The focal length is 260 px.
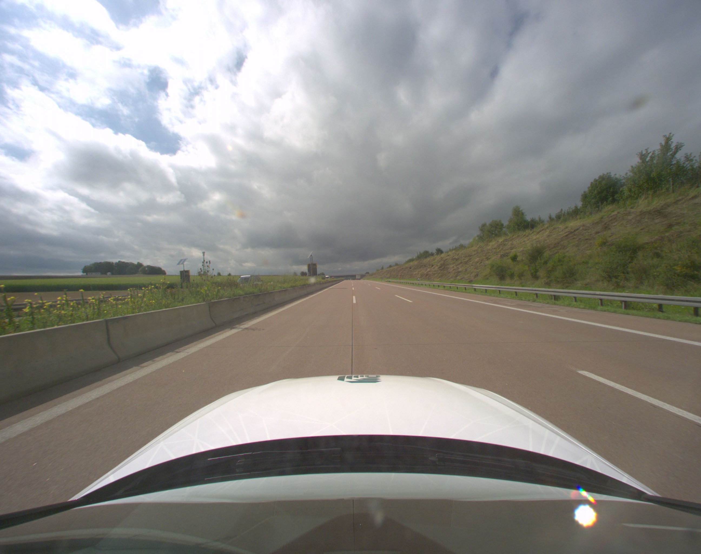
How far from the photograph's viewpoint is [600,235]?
71.6ft

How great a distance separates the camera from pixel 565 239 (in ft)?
84.2

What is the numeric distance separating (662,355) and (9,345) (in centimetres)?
1044

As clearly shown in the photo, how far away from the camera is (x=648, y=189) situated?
2406cm

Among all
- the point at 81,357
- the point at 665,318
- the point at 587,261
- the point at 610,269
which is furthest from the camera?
the point at 587,261

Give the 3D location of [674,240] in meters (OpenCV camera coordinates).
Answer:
(18.63, -2.05, 15.33)

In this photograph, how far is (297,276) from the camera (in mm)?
26217

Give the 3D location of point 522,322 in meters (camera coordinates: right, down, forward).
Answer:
(5.31, 1.47, 8.35)

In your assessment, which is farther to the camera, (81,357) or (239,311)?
(239,311)

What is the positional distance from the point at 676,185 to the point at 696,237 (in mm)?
10810

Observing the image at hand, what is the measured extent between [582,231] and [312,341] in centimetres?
2955

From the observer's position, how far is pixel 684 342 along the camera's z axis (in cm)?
563

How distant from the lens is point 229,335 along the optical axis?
23.3 feet

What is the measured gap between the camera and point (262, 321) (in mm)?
9430

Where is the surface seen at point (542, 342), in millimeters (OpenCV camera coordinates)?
(4180, 1473, 5861)

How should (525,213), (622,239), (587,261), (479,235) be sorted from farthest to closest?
(479,235) > (525,213) > (587,261) > (622,239)

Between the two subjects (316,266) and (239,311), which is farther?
(316,266)

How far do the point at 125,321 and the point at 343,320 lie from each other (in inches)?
230

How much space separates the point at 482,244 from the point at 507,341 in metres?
48.3

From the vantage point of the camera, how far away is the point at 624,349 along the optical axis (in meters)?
5.17

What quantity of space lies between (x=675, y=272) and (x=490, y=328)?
1208cm

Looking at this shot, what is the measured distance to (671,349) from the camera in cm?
519

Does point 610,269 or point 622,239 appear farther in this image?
point 622,239
